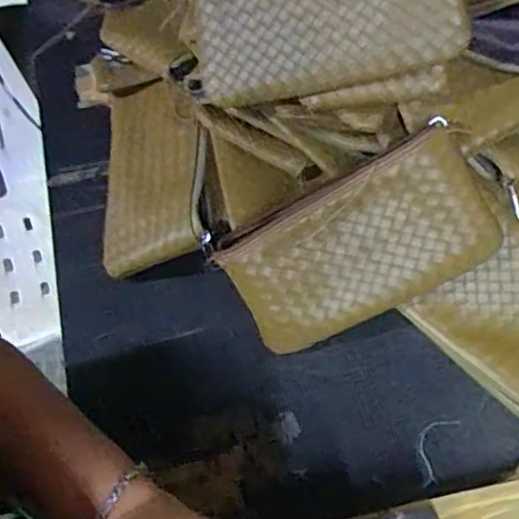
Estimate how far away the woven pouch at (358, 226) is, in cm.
45.8
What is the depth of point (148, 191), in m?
0.533
